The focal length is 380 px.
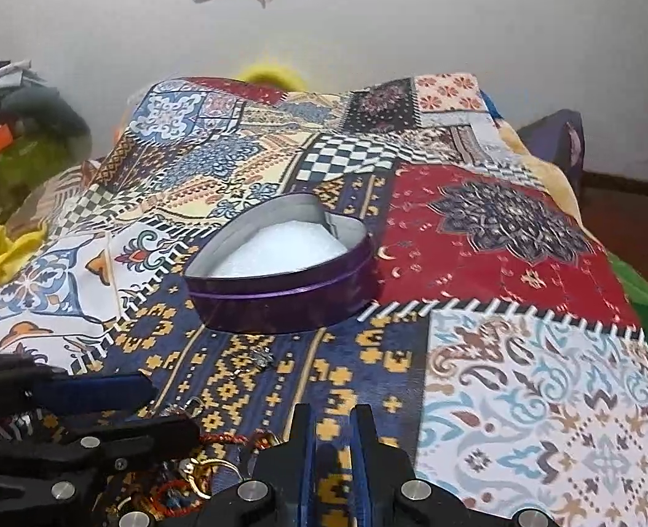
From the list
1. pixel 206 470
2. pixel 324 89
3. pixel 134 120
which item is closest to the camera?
pixel 206 470

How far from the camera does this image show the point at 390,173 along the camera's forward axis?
0.31m

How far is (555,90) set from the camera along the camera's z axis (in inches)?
48.37

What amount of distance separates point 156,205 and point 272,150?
0.433 feet

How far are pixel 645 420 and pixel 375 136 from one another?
23.57 inches

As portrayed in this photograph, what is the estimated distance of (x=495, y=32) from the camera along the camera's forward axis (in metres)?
1.14

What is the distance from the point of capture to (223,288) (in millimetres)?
183

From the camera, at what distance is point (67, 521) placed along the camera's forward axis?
2.44 inches

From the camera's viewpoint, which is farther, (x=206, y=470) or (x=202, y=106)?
(x=202, y=106)

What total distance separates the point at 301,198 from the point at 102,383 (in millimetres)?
164

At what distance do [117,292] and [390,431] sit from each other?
0.22 meters

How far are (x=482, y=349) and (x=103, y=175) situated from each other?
0.60 metres

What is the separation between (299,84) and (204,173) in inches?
46.92

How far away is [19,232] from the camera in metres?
0.87

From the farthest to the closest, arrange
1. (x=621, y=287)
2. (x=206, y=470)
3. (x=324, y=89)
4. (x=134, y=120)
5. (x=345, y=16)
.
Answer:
1. (x=324, y=89)
2. (x=345, y=16)
3. (x=134, y=120)
4. (x=621, y=287)
5. (x=206, y=470)

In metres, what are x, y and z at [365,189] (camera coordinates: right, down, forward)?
(0.033, -0.059, 0.298)

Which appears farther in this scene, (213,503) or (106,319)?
(106,319)

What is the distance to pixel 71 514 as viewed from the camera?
0.06 metres

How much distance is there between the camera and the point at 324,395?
15.0 centimetres

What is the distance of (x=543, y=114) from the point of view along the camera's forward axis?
1307 millimetres

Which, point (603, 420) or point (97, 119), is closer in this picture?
point (603, 420)

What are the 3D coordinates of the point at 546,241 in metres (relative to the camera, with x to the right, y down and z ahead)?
(0.141, -0.019, 0.214)

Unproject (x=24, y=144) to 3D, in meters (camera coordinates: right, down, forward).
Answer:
(-1.299, -0.587, 1.229)
